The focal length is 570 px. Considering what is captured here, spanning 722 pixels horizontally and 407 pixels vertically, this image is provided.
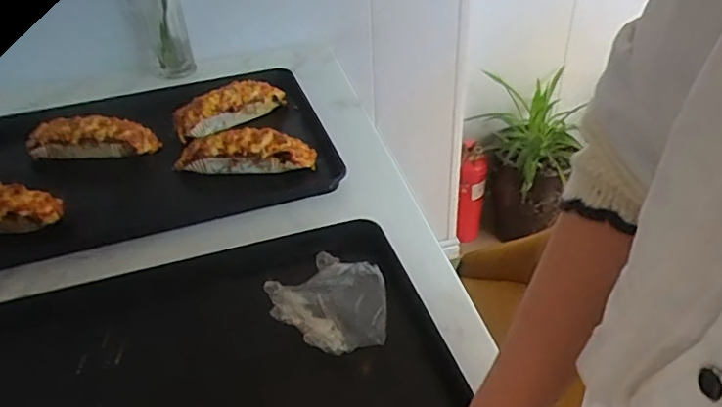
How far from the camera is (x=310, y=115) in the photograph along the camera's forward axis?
107.4 cm

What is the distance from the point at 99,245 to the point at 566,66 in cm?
137.4

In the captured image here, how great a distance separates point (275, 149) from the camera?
0.848 metres

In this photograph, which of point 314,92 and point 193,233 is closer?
point 193,233

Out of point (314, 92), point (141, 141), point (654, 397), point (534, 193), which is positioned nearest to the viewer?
point (654, 397)

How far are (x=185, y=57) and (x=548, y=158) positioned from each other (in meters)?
0.978

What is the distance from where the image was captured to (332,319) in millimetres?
585

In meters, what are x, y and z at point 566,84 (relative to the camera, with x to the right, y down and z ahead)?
(0.592, -0.342, 1.653)

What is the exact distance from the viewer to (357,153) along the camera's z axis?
1.214m

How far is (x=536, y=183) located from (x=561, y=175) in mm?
82

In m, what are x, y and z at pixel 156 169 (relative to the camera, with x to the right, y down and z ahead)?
(-0.312, -0.051, 0.875)

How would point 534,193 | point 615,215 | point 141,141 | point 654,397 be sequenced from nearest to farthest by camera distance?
point 654,397 < point 615,215 < point 141,141 < point 534,193

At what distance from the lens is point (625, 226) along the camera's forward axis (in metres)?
0.326

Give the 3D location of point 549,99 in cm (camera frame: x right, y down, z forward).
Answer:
(53.6, -29.6, 163.4)

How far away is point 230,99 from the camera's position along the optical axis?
990mm

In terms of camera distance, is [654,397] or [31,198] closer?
[654,397]

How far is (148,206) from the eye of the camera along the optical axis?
82.4cm

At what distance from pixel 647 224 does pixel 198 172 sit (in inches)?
29.39

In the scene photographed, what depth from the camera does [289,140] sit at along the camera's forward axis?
2.822 feet

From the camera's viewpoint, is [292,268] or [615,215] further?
[292,268]

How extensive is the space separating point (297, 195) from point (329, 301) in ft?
0.867

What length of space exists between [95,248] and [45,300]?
0.386 ft

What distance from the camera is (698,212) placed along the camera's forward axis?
0.205m
